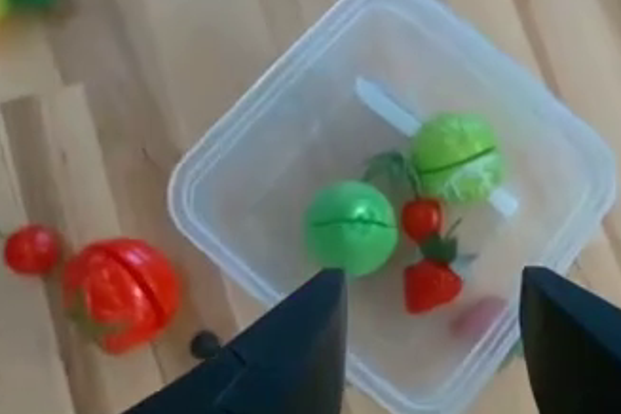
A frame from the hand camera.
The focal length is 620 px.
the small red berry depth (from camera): 13.0 inches.
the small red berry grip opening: 1.2 inches.
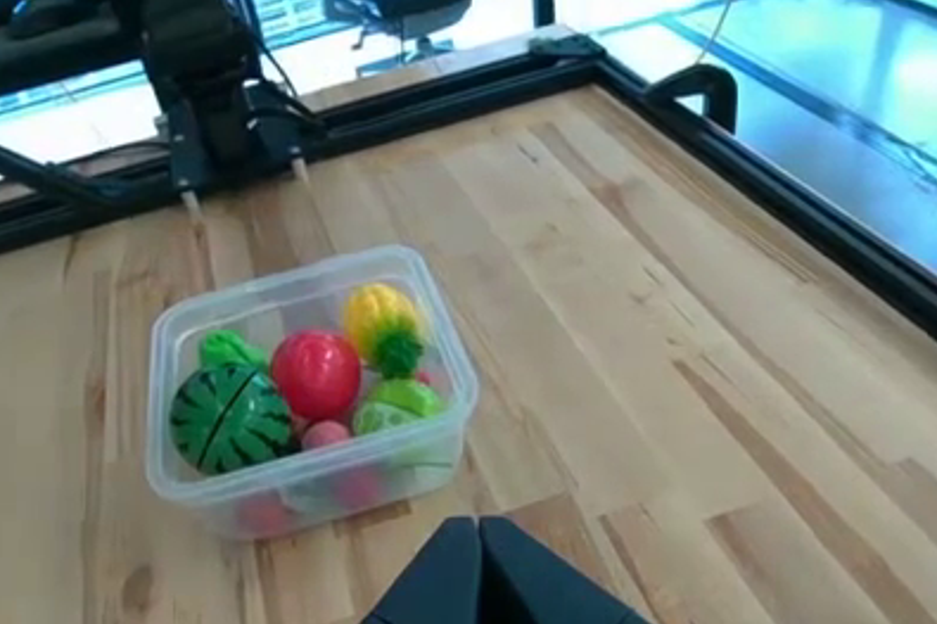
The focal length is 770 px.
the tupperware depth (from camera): 16.1 inches.
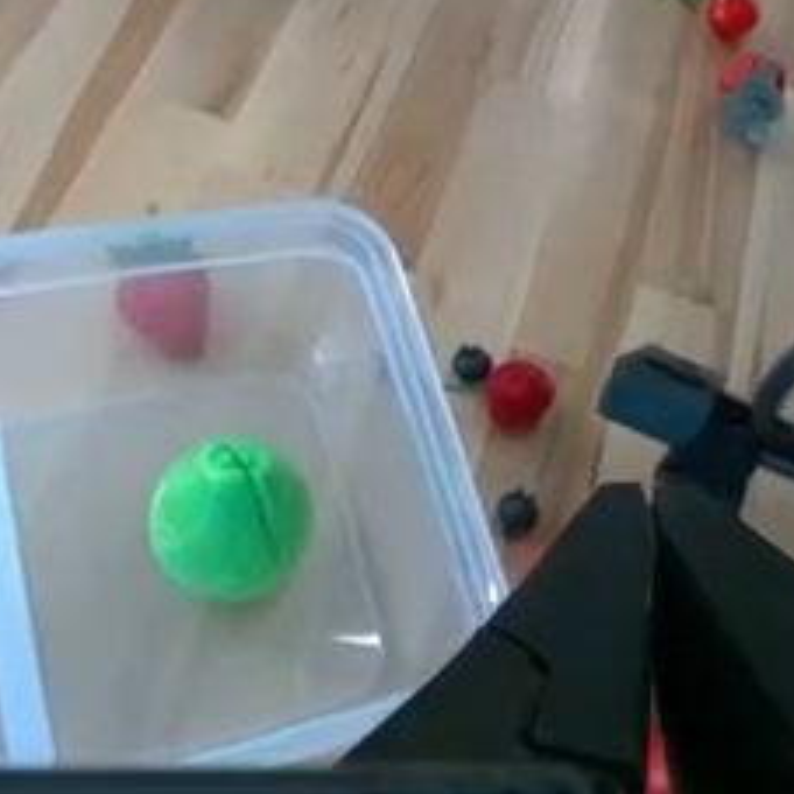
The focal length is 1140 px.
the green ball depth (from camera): 13.9 inches.
